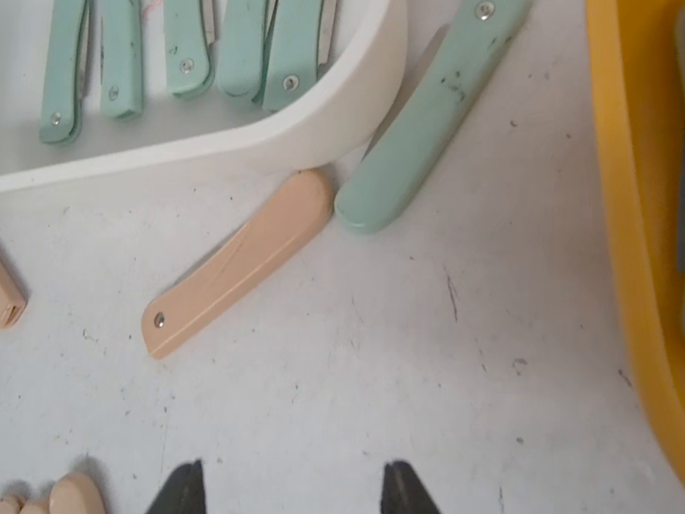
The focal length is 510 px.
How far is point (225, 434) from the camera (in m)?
0.199
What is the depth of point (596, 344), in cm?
15.2
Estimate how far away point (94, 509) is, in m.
0.209
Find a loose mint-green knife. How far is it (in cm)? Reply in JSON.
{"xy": [434, 109], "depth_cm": 18.2}
